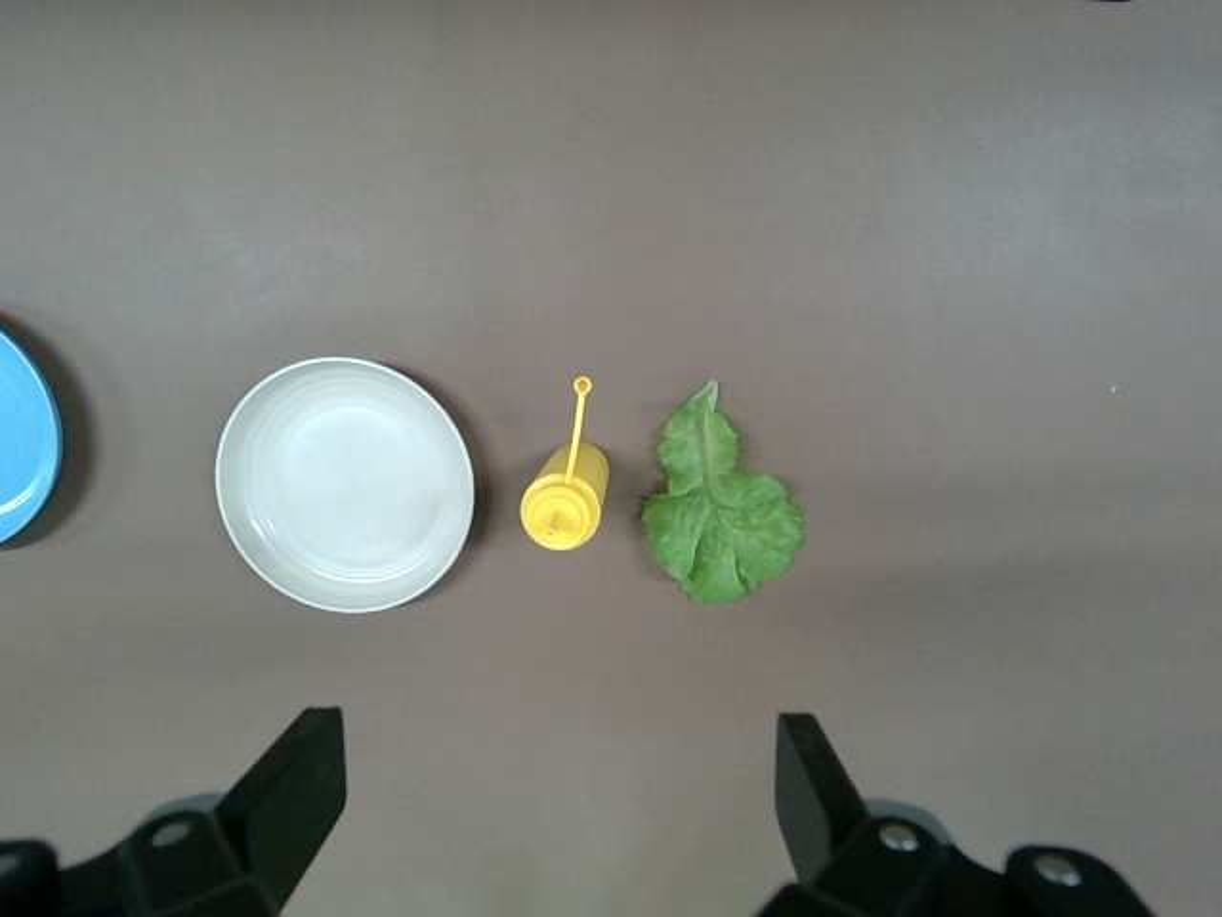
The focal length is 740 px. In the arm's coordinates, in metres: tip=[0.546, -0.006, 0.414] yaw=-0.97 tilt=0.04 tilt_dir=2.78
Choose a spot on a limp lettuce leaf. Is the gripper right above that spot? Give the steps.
Limp lettuce leaf: pixel (720, 509)
Spot straight below the gripper: (614, 463)
Offset right in the image ≈ 0.081 m
Offset up in the image ≈ -0.035 m
Image right, in the arm's axes = (cos(yaw), sin(yaw)) = (cos(-0.97), sin(-0.97)) = (0.565, -0.825)
Image up, in the arm's axes = (-sin(yaw), cos(yaw)) = (0.825, 0.565)
Move = offset right × image right + offset up × image up = 0.081 × (0.565, -0.825) + (-0.035) × (0.825, 0.565) = (0.017, -0.087) m
Target = tip + move = (0.546, -0.006) + (0.017, -0.087) = (0.563, -0.093) m
Length of the move = √(0.017² + (-0.087)²) = 0.089 m
Lined up (within 0.02 m)? 0.089 ≥ 0.02, so no
